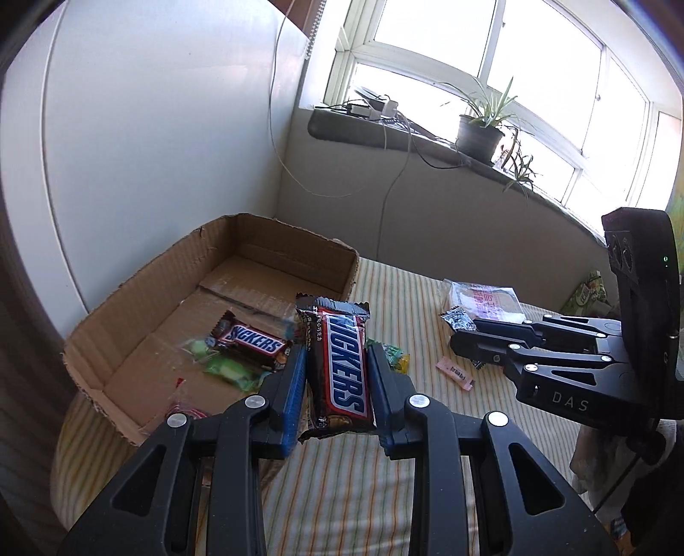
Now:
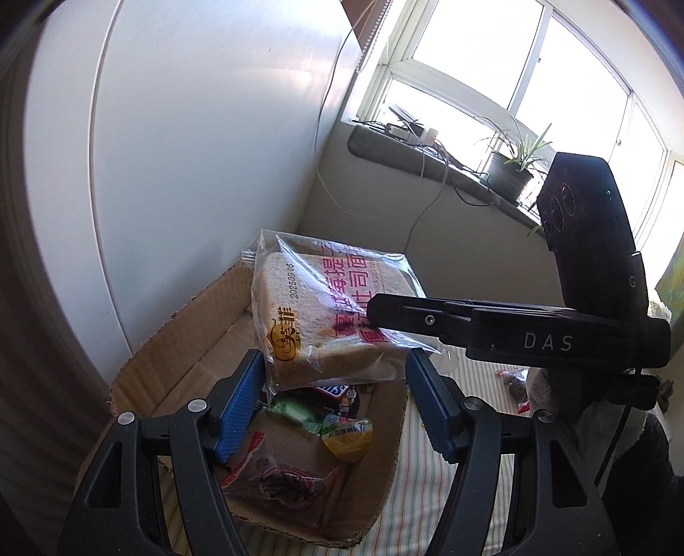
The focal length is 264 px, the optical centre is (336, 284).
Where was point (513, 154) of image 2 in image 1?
[479, 114]
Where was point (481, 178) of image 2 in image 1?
[450, 143]
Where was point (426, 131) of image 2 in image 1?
[385, 104]
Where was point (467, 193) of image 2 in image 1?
[434, 158]
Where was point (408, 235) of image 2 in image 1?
[382, 206]
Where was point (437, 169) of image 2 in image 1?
[400, 139]
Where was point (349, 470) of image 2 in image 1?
hidden
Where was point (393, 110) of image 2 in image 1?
[359, 92]
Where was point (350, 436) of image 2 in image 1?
hidden
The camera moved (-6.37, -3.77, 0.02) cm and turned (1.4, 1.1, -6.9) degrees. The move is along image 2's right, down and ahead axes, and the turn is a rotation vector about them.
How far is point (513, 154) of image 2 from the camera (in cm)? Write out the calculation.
In image 1: (479, 114)
Lens distortion: too large to triangulate
Estimated depth ≈ 54.6 cm
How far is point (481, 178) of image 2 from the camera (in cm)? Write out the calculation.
In image 1: (450, 143)
Lens distortion: too large to triangulate
Estimated depth ≈ 64.2 cm
